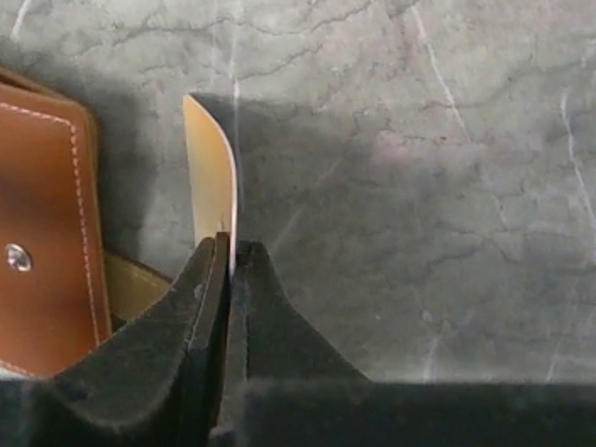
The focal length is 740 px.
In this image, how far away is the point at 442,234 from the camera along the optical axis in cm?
15.0

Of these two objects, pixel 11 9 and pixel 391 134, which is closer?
pixel 391 134

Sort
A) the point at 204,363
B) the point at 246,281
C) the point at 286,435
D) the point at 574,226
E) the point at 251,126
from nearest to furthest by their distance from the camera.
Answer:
the point at 286,435, the point at 204,363, the point at 246,281, the point at 574,226, the point at 251,126

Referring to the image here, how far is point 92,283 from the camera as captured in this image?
0.617ft

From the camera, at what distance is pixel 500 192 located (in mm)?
140

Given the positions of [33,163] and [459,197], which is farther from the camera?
[33,163]

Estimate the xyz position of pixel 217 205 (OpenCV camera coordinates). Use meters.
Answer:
(-0.018, -0.004, 0.164)

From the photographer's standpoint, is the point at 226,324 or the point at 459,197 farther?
the point at 459,197

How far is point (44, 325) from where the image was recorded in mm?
204

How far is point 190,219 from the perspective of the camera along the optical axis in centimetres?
17.9

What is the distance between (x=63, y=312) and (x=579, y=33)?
0.145 metres

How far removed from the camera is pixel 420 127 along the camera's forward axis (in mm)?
140

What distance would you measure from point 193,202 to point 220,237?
3.3 cm

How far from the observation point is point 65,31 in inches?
6.55

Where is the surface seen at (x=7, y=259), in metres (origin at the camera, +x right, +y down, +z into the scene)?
(-0.078, 0.010, 0.194)

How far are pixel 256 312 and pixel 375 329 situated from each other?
2.91 inches

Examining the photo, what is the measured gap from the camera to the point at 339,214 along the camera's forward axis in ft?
0.521

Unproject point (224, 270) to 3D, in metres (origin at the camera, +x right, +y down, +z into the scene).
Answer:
(-0.012, 0.008, 0.123)

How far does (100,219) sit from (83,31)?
0.171 ft

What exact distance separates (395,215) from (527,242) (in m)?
0.026

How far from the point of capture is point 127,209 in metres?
0.187

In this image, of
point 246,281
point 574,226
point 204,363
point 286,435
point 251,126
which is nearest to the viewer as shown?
point 286,435

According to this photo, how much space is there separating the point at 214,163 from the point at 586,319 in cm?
8.1
